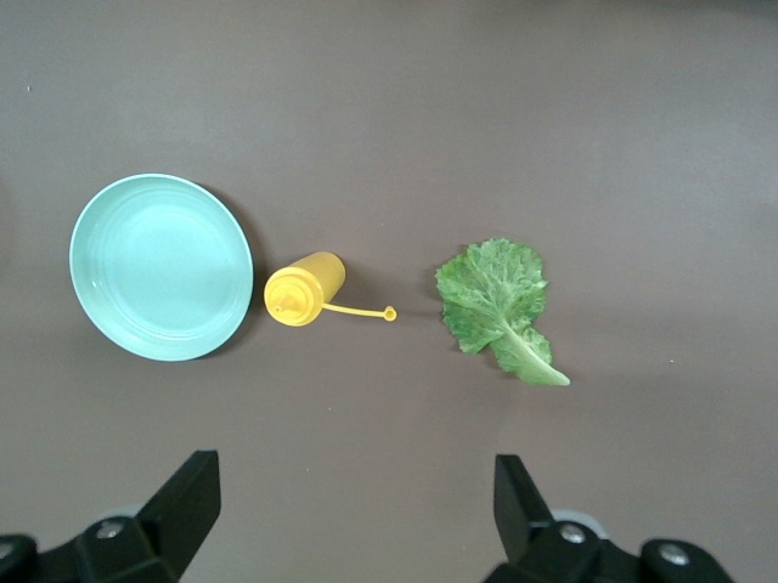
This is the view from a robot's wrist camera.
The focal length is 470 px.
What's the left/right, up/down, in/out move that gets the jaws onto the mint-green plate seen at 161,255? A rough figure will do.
Left 9 in / up 2 in / forward 14 in.

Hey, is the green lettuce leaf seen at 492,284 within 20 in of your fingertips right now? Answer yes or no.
Yes.

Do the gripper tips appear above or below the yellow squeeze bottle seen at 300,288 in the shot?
Below.

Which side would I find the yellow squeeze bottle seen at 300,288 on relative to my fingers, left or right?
Left.

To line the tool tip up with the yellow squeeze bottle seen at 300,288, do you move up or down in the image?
Up.

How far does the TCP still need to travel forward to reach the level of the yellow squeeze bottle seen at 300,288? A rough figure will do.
8 in.

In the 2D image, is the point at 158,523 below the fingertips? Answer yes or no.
Yes.

